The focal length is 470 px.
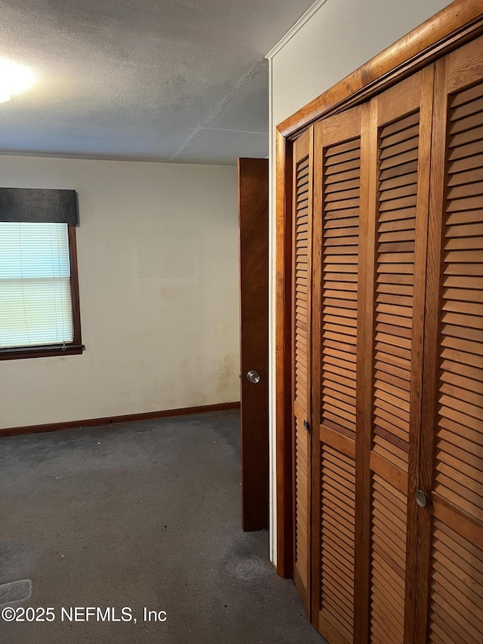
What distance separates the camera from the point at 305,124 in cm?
172

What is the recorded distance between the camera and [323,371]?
170 cm

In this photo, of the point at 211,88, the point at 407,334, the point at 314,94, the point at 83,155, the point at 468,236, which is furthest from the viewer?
the point at 83,155

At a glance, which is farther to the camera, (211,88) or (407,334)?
(211,88)

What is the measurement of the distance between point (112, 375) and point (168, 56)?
9.71 ft

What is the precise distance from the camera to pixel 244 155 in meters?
4.07

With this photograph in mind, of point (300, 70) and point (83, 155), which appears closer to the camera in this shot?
point (300, 70)

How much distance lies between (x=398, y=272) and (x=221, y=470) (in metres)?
2.44

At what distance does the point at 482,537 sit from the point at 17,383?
391cm

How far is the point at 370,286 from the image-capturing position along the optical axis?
141 cm

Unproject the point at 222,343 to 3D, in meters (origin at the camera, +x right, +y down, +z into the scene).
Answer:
(-0.19, 0.21, 4.63)

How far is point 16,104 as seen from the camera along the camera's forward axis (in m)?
2.64

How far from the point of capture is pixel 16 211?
3.88 meters

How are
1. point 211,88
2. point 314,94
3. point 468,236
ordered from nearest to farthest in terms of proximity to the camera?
1. point 468,236
2. point 314,94
3. point 211,88

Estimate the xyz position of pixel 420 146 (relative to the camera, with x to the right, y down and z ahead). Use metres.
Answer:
(0.44, -0.44, 1.17)

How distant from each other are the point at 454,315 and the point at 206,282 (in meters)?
3.53

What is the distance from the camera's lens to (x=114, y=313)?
169 inches

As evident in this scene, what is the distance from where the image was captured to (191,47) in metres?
1.95

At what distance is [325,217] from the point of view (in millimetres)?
1622

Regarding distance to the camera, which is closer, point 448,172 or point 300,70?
point 448,172

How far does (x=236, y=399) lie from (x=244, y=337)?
7.81 ft

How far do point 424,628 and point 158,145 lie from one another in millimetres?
3401

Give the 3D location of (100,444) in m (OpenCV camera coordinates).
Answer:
(-1.16, 1.00, 3.87)
